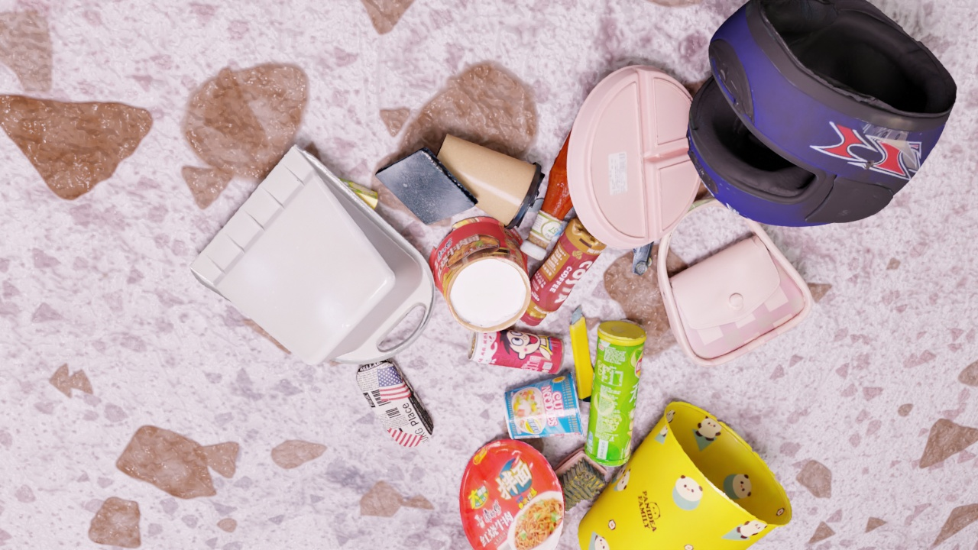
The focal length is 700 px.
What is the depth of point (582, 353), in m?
1.047
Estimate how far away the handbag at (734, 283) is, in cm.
99.7
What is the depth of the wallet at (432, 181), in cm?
87.4
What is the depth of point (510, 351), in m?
0.986
